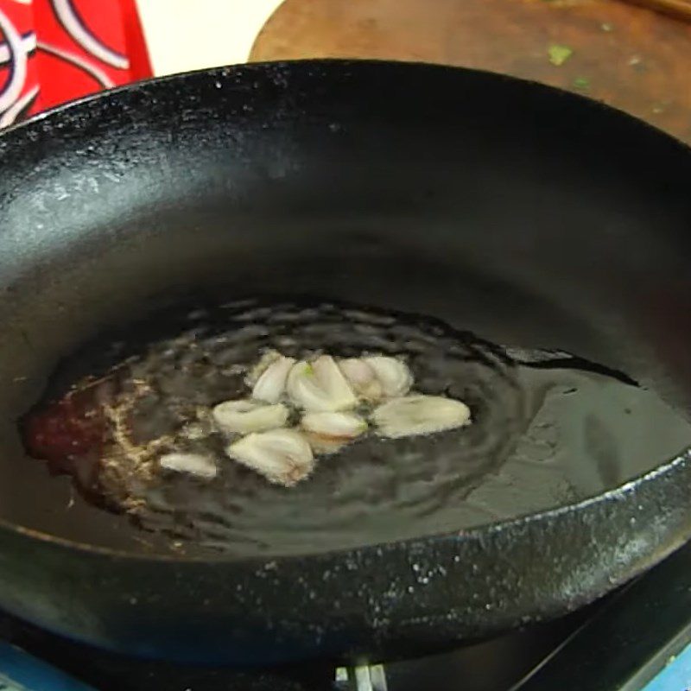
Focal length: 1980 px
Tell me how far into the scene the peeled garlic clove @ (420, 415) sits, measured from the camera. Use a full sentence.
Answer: Seen from the camera, the peeled garlic clove @ (420, 415) lies at a depth of 65.2cm.
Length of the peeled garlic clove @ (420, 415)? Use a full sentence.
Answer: The span of the peeled garlic clove @ (420, 415) along its longest direction is 3.2cm.
